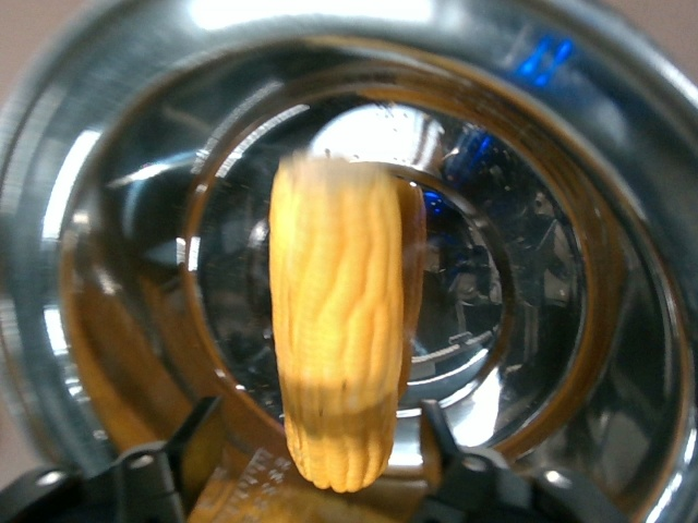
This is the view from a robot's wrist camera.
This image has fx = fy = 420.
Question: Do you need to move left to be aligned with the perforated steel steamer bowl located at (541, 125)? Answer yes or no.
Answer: No.

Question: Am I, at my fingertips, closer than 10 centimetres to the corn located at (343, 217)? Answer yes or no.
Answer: Yes.

